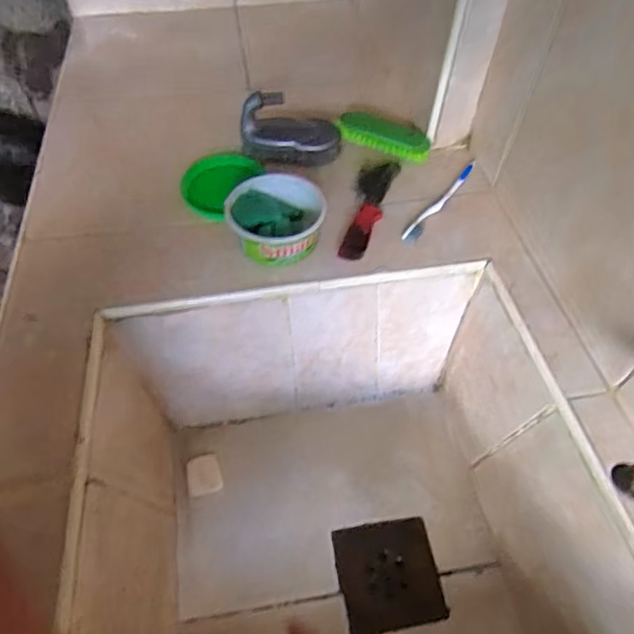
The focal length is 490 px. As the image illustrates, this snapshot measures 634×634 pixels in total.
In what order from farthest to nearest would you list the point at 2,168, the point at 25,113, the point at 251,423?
1. the point at 25,113
2. the point at 2,168
3. the point at 251,423

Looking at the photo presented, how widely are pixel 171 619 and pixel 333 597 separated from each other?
169 millimetres

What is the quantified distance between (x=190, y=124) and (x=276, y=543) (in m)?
0.63

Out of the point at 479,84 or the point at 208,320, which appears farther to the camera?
the point at 479,84

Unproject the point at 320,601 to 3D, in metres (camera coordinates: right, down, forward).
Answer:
(0.004, 0.304, 0.530)

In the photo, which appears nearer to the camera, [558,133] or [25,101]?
[558,133]

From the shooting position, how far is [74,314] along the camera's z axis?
0.53 meters

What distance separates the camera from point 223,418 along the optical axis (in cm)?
63.6

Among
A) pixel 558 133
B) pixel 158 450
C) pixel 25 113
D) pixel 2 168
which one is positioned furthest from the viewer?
pixel 25 113

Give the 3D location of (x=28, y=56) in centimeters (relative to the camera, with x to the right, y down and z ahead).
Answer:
(-61.4, -55.5, 104.2)

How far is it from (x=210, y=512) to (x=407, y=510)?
23.1 centimetres

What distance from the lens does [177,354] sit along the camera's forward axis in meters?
0.57

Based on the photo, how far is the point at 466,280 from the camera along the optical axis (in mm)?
603

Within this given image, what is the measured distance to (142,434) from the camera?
1.834 ft

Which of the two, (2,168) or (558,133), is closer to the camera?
(558,133)

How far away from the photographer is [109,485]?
46.7cm

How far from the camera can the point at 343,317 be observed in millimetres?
590

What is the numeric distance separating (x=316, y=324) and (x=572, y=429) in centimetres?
28.7

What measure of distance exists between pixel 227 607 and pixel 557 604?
336 millimetres

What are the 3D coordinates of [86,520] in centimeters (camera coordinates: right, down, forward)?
(-19.8, 17.4, 42.3)

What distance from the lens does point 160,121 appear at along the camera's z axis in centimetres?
80.9

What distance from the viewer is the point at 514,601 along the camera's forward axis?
53.1 centimetres

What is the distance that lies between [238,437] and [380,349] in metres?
0.21
